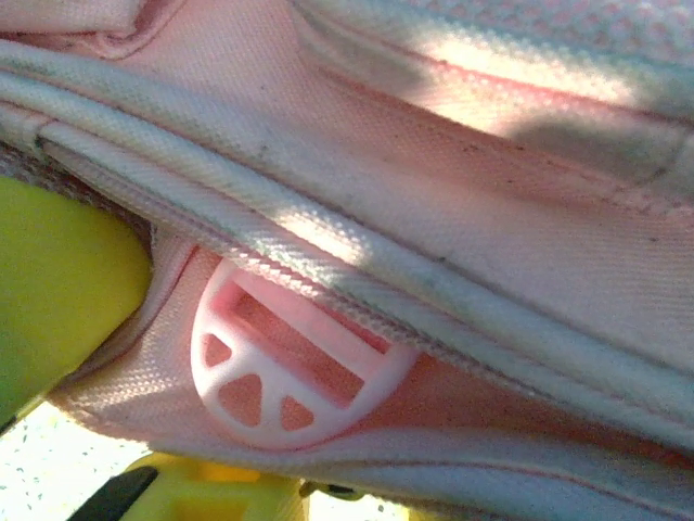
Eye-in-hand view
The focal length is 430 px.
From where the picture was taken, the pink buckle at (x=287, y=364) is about 72 mm away.
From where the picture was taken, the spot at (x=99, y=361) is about 75 mm away.
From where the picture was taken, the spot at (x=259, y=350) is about 73 mm away.
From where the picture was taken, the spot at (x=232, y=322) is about 73 mm away.
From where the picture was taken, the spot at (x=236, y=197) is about 65 mm away.
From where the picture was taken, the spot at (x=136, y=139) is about 66 mm away.
